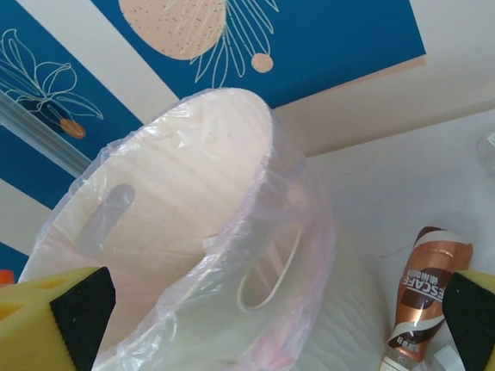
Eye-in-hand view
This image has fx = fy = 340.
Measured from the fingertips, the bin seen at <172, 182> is 33 centimetres away.
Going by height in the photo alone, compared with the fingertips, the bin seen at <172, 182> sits higher.
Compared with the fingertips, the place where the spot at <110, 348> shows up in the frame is lower.
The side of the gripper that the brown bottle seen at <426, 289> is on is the right.
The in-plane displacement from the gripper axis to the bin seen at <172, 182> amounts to 12 centimetres left and 12 centimetres down.
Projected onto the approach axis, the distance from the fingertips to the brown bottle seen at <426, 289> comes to 18 centimetres.
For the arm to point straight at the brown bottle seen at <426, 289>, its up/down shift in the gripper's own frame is 20 centimetres down.
